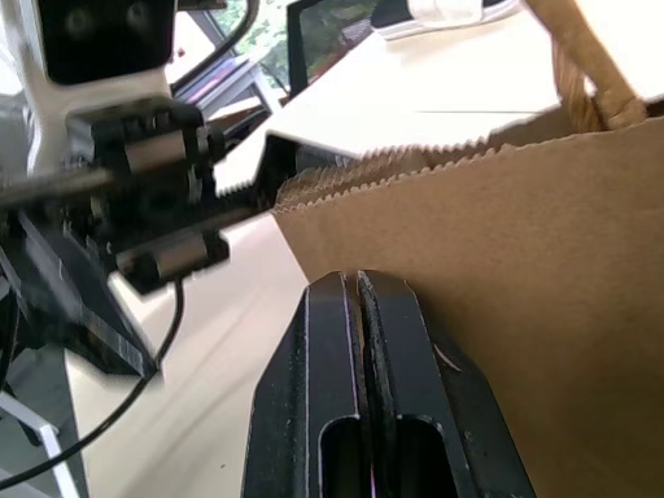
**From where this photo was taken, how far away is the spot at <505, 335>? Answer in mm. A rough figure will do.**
90

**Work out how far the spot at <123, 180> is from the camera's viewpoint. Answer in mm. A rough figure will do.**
147

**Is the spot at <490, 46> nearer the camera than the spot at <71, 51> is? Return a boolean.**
False

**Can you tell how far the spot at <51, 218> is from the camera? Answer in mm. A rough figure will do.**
132

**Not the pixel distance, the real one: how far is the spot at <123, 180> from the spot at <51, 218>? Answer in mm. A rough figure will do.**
24

